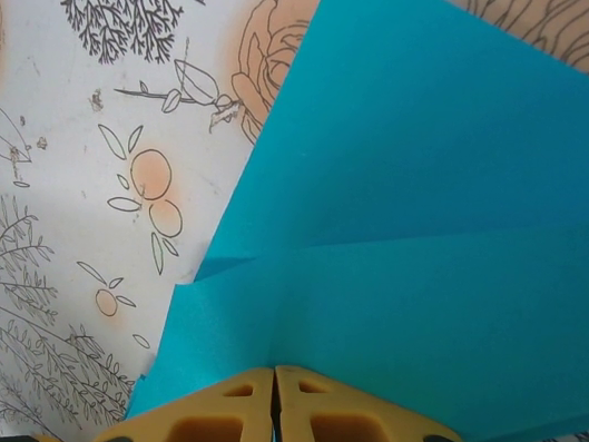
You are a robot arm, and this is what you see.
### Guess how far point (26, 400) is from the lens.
6.1 inches

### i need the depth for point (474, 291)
2.7 inches

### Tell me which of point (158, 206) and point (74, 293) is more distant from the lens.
point (74, 293)

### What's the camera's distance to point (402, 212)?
2.8 inches

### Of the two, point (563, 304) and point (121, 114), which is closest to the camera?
point (563, 304)

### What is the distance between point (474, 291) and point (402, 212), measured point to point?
0.6 inches

